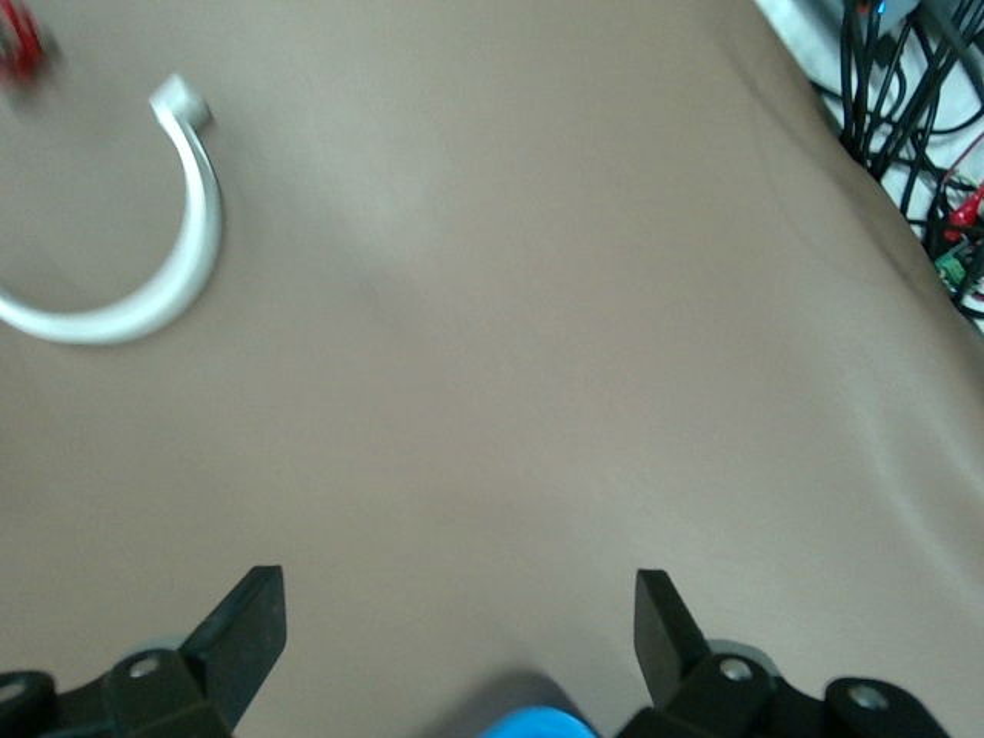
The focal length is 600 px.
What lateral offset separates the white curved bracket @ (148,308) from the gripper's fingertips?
Left by 212mm

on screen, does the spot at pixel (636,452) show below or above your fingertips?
Above

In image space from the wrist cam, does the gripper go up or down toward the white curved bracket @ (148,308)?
Up

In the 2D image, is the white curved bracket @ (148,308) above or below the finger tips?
Above

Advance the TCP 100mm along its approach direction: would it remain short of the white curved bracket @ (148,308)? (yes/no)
Yes

